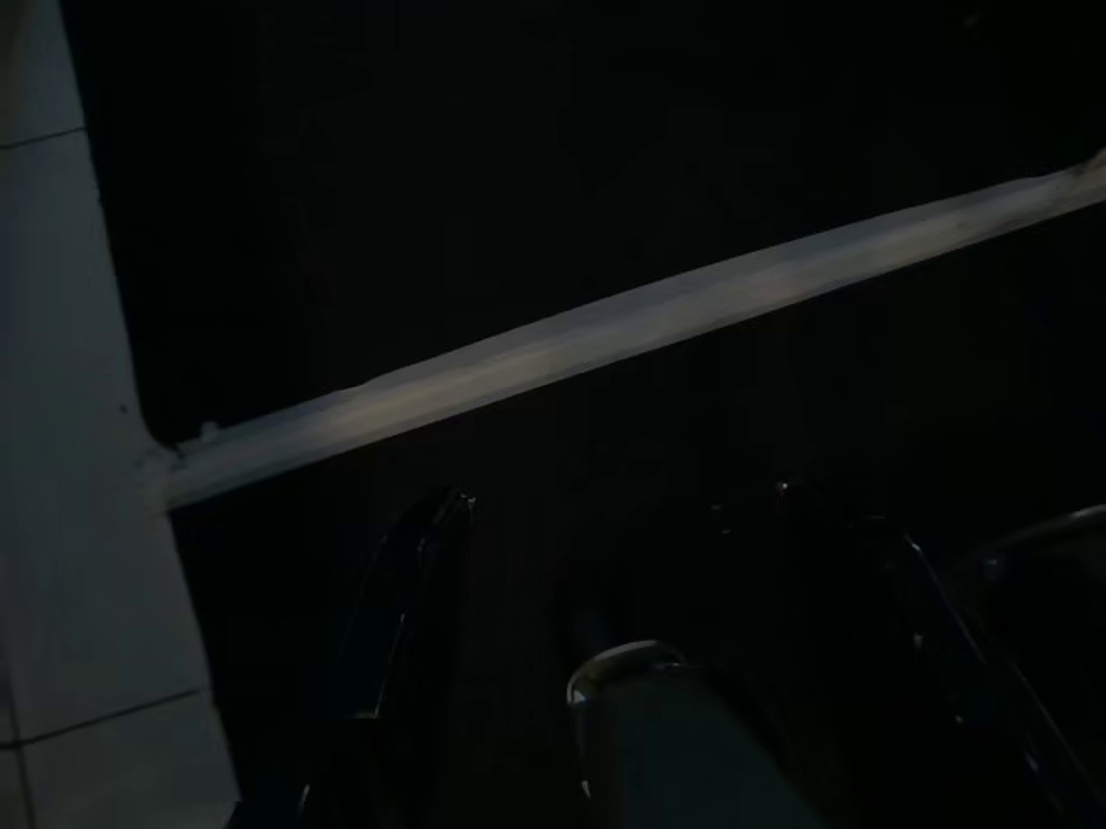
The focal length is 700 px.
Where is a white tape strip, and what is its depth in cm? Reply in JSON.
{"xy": [605, 330], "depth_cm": 65.5}
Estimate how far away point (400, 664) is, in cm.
7.0
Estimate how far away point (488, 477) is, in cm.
64.0
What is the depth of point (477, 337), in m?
0.67
